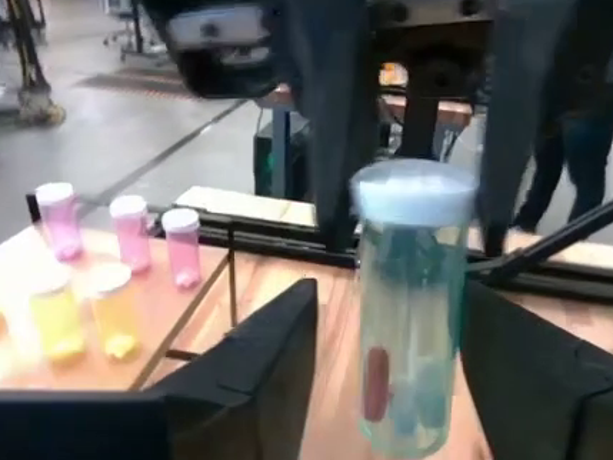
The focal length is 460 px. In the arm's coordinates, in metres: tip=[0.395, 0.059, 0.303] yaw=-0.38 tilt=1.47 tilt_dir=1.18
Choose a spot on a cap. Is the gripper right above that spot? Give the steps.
Cap: at (413, 197)
Where the gripper would land: (394, 302)
Gap right in the picture ≈ 0.001 m
Gap up in the picture ≈ -0.007 m (as if seen from straight overhead; perspective puts the point's pixel above the landing spot)
Picture right, in the arm's axes = (cos(yaw), sin(yaw)) = (cos(-0.38), sin(-0.38)) = (0.929, -0.371)
Picture up, in the arm's axes = (-sin(yaw), cos(yaw)) = (0.371, 0.929)
Move = gap right × picture right + gap up × picture up = 0.001 × (0.929, -0.371) + (-0.007) × (0.371, 0.929) = (-0.002, -0.007) m
Goal = tip + move = (0.395, 0.059) + (-0.002, -0.007) = (0.393, 0.052) m
Distance to move = √((-0.002)² + (-0.007)²) = 0.007 m
Lined up (within 0.02 m)? 0.007 < 0.02, so yes
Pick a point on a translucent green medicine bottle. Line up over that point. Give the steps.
Translucent green medicine bottle: at (409, 319)
Where the gripper would land: (394, 302)
Gap right in the picture ≈ 0.002 m
Gap up in the picture ≈ -0.012 m
Picture right, in the arm's axes = (cos(yaw), sin(yaw)) = (cos(-0.38), sin(-0.38)) = (0.929, -0.371)
Picture up, in the arm's axes = (-sin(yaw), cos(yaw)) = (0.371, 0.929)
Move = gap right × picture right + gap up × picture up = 0.002 × (0.929, -0.371) + (-0.012) × (0.371, 0.929) = (-0.003, -0.012) m
Goal = tip + move = (0.395, 0.059) + (-0.003, -0.012) = (0.392, 0.047) m
Distance to move = √((-0.003)² + (-0.012)²) = 0.012 m
Lined up before the move (within 0.02 m)? 0.012 < 0.02, so yes
